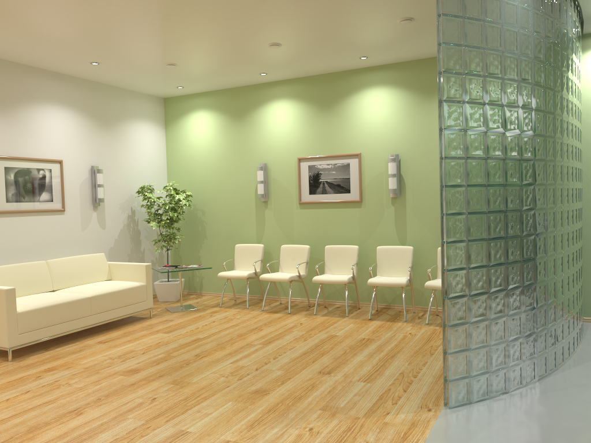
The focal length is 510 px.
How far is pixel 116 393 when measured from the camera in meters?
4.19

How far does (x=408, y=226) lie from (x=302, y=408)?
147 inches

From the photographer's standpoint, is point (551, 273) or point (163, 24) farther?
point (163, 24)

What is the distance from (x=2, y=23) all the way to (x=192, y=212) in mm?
4151

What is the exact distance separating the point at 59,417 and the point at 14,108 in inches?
166

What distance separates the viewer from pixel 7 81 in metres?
6.24

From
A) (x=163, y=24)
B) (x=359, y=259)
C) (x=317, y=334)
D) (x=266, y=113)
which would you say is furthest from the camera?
(x=266, y=113)

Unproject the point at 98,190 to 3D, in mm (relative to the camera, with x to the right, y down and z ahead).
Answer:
(-2810, -450, 7318)

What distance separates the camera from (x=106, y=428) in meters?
3.52

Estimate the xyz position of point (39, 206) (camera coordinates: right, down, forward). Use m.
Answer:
(-3.31, -0.19, 6.61)

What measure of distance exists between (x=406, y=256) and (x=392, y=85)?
232cm

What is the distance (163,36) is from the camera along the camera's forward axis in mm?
5524

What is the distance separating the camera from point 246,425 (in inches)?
138

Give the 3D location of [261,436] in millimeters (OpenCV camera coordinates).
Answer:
(-220, 1404, 3333)

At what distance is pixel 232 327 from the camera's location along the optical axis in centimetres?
626

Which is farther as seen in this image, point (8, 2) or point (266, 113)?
point (266, 113)

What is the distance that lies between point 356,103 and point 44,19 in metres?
3.99

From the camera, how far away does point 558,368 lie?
14.6 feet

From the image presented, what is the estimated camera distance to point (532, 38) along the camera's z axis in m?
4.05

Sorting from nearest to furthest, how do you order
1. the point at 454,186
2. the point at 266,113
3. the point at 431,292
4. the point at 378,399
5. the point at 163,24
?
the point at 454,186
the point at 378,399
the point at 163,24
the point at 431,292
the point at 266,113

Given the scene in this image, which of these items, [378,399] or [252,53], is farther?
[252,53]

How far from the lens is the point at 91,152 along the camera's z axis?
24.2 feet

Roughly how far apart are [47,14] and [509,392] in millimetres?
5222
